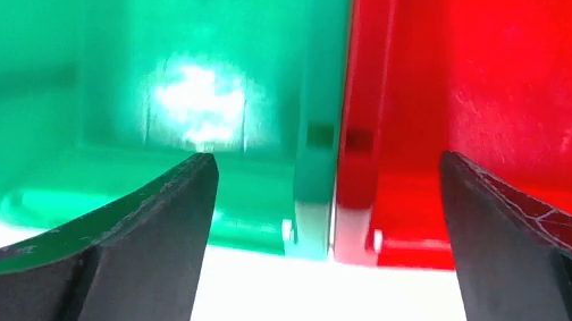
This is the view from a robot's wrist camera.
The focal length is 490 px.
Q: For the green bin at 78,2, what's the left/right correction for the gripper? Measure in centimetres.
A: 9.7 to the left
Q: How far in the gripper's pointing direction does the green bin at 78,2 lie beyond the fingertips? Measure in centimetres. Number only.
A: 7.1
